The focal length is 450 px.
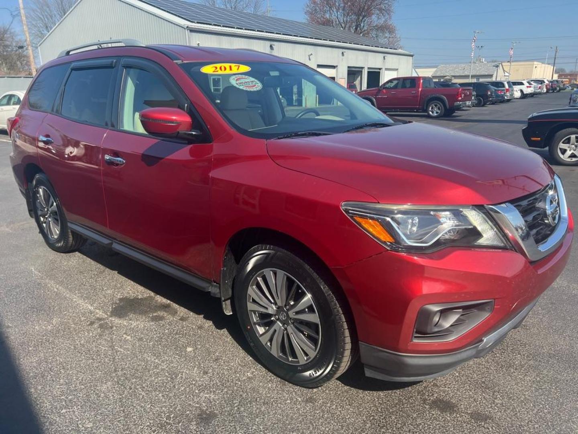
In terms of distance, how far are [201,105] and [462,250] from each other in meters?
1.77

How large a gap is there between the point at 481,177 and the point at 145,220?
2206mm

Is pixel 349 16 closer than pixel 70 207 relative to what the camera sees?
No

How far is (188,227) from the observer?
2.87m

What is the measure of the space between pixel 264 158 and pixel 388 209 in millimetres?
795

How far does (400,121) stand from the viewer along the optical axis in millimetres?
3547

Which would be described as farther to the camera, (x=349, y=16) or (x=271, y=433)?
(x=349, y=16)

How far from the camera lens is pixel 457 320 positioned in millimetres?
2039

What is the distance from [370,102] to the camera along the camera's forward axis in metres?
4.17

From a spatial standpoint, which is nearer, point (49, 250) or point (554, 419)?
point (554, 419)

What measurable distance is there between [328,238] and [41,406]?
1.85m

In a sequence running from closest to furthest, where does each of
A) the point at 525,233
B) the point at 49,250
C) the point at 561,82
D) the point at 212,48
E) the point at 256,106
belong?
1. the point at 525,233
2. the point at 256,106
3. the point at 212,48
4. the point at 49,250
5. the point at 561,82

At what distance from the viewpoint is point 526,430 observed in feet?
7.30

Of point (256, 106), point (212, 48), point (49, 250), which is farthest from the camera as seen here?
point (49, 250)

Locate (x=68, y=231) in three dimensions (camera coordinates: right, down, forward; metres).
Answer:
(-2.18, 0.14, 4.44)

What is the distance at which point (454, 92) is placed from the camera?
70.9 feet

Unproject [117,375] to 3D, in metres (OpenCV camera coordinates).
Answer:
(-1.04, 0.96, 2.72)

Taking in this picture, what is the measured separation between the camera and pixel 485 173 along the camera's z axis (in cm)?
219

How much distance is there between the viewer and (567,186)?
7414 millimetres

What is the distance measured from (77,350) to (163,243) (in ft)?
2.93

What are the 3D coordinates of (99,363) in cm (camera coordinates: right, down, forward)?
(-120, 93, 285)

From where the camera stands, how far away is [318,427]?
2.29m

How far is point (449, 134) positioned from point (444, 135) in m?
0.11
